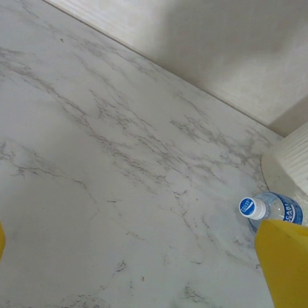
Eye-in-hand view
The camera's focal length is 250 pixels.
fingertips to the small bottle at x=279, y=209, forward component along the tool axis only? 21.1 centimetres
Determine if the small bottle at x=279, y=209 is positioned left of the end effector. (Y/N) N
